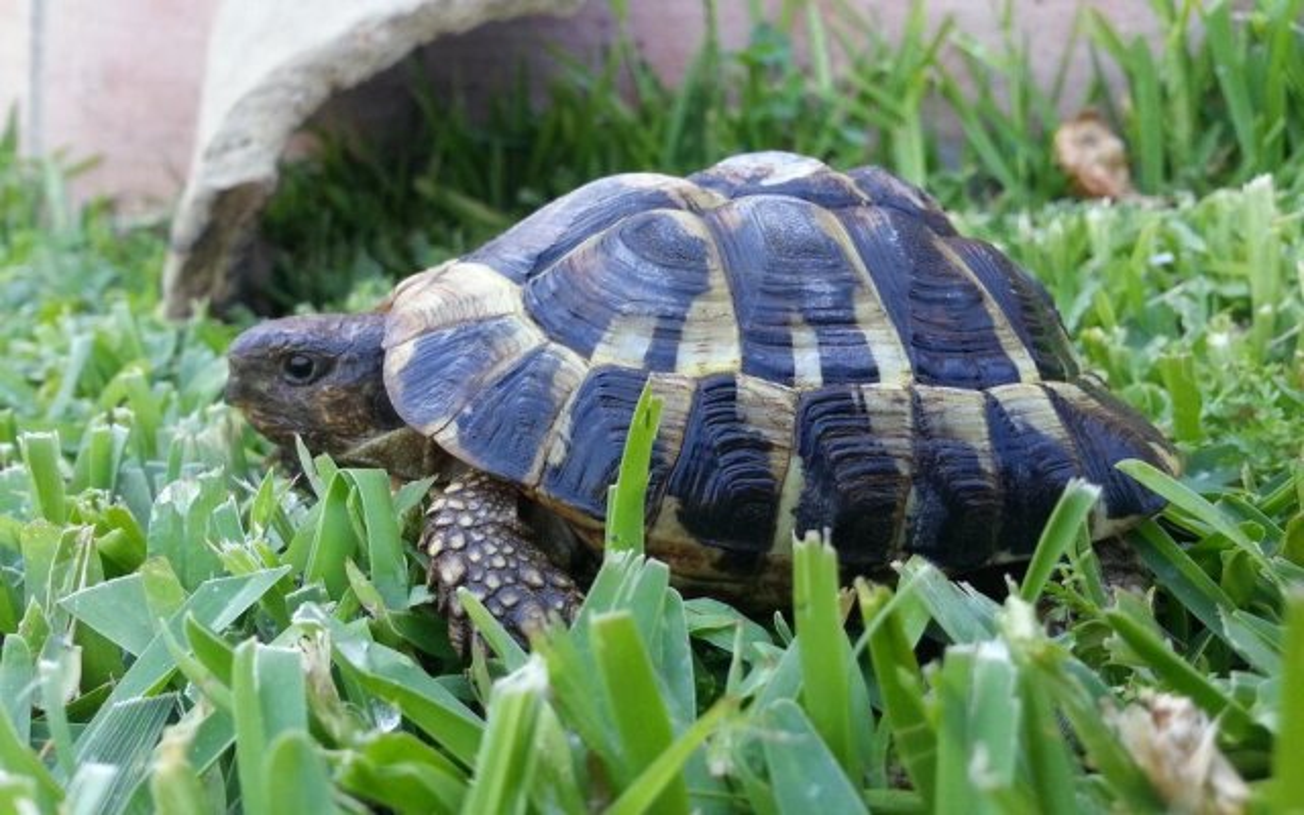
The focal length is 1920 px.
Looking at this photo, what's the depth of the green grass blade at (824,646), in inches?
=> It's roughly 10.1 inches from the lens.
